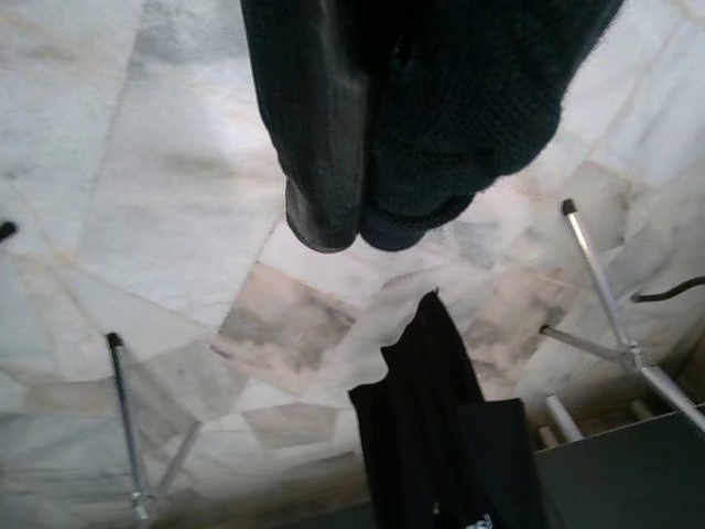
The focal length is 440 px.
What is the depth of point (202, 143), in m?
0.735
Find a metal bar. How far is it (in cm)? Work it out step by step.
Position in the image: (581, 234)
Edge pixels: (566, 201), (627, 346)
Size in pixels = √((627 - 566)² + (346 - 201)²) = 157 px
True size ≈ 34.0 cm
Depth = focal length · true size / size in pixels = 440 · 34.0 / 157 = 95.3 cm
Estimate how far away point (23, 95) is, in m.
0.637
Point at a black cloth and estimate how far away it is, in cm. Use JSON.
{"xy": [398, 105], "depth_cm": 6.3}
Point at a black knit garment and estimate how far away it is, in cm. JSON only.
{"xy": [466, 110], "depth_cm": 5.9}
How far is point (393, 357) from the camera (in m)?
0.995
